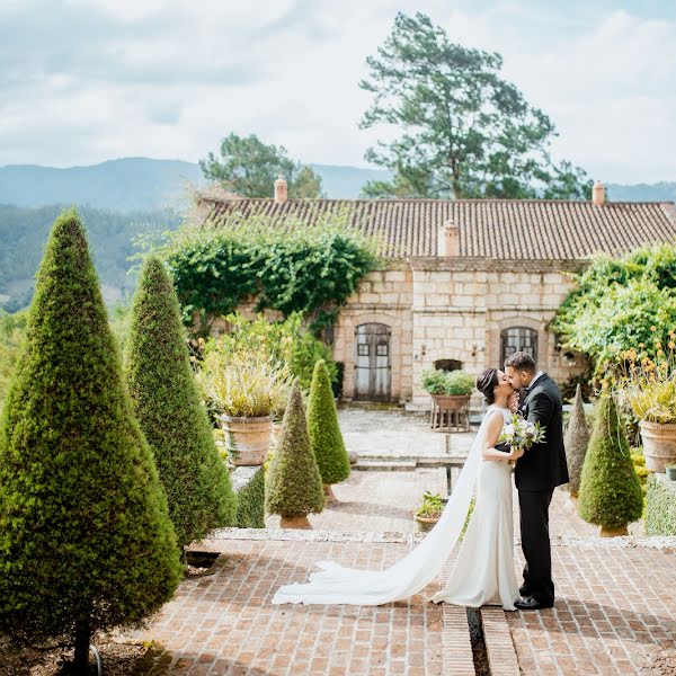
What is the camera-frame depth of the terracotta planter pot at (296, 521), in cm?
875.8
